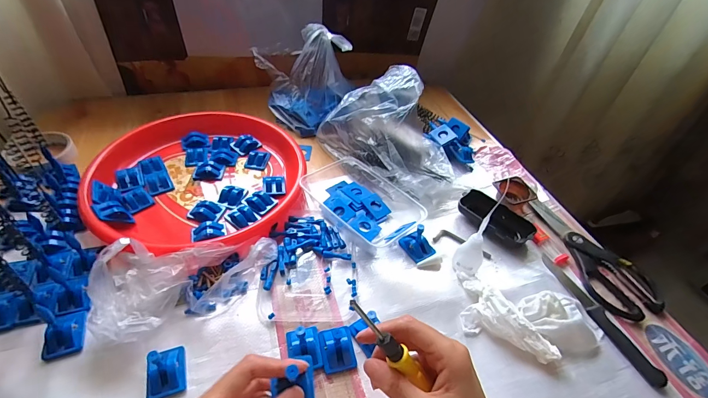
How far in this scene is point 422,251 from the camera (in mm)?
463

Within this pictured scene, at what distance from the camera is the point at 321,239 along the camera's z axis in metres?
0.46

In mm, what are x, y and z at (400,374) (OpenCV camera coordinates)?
(36, 136, 264)

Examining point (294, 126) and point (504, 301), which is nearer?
point (504, 301)

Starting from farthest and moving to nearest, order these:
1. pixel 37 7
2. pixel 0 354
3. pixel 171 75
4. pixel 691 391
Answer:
1. pixel 171 75
2. pixel 37 7
3. pixel 691 391
4. pixel 0 354

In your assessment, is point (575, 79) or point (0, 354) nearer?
point (0, 354)

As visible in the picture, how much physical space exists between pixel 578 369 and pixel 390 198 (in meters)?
0.31

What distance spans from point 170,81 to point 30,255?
46.8cm

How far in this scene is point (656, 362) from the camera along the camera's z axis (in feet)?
1.28

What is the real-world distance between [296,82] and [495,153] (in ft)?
1.31

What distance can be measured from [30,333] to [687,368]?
72.2 centimetres

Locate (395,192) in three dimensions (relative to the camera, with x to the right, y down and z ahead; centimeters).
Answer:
(6.4, -1.0, 53.1)

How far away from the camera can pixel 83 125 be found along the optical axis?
626 mm

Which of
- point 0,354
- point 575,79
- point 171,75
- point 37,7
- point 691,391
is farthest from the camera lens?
point 575,79

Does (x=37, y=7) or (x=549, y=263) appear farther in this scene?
(x=37, y=7)

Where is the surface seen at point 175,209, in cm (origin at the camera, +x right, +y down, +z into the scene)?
(-25.4, 1.6, 48.9)

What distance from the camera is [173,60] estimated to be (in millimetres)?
709

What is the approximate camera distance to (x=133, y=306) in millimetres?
354

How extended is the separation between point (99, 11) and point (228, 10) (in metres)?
0.22

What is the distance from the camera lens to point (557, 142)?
3.883 ft

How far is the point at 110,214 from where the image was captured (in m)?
0.44

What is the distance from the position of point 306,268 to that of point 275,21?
0.55 meters

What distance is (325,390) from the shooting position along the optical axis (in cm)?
34.0
